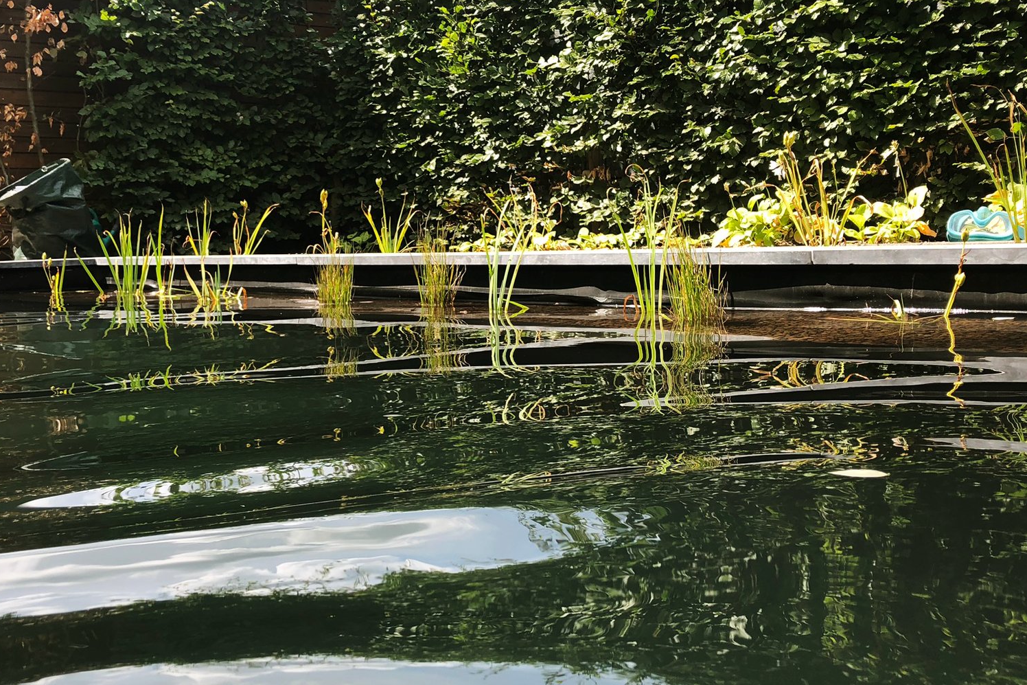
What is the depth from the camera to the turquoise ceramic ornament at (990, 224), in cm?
401.6
